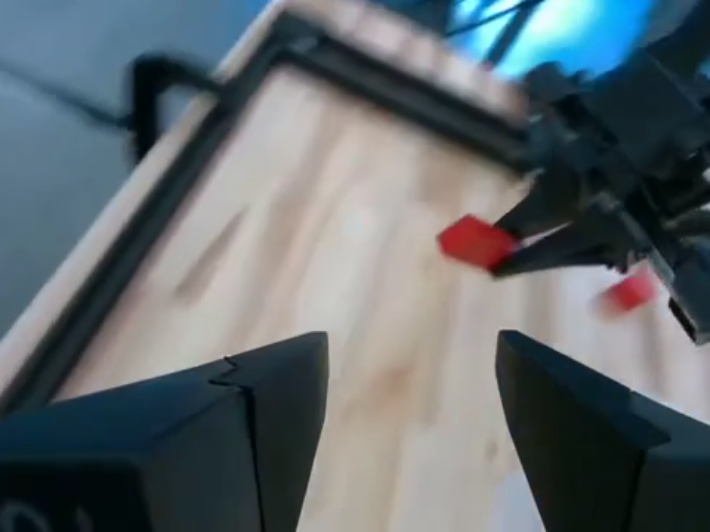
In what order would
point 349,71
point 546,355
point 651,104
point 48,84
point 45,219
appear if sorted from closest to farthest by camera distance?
point 546,355, point 651,104, point 349,71, point 45,219, point 48,84

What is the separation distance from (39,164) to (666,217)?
146.8 centimetres

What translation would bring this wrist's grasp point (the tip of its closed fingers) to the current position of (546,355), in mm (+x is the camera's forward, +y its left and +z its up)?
(-21, -22, 3)

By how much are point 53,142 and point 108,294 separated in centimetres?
126.1

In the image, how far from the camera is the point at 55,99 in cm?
141.1

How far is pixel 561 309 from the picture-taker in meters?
0.47

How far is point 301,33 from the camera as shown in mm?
524

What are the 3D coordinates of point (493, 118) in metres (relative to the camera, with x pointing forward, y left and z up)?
(0.566, -0.165, 0.175)

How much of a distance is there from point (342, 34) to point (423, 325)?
35.2 cm

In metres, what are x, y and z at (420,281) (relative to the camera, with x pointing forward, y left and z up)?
(0.430, -0.059, -0.014)

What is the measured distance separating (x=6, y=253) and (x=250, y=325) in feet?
3.57

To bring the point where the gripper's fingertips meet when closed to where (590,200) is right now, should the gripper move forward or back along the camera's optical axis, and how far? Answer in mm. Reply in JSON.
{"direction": "forward", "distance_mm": 149}

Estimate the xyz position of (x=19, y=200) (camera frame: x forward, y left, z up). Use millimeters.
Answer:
(1224, 844, 166)

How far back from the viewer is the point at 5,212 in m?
1.20

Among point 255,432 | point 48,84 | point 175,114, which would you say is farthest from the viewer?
point 48,84

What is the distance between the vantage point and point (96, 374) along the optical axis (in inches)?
12.15

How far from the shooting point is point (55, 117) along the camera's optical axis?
4.536 feet

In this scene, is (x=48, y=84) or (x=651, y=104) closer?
(x=651, y=104)

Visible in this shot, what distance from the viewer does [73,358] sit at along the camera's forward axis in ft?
0.99

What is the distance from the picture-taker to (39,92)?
1.41 m

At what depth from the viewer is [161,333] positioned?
335 mm

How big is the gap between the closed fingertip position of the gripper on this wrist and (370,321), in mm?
285

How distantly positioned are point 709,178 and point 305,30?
1.428ft

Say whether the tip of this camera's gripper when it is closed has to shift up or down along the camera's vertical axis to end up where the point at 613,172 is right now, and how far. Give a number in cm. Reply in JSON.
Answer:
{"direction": "up", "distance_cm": 7.0}

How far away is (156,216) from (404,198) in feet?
0.75

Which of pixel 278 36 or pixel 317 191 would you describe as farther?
pixel 278 36

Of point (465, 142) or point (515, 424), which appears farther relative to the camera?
point (465, 142)
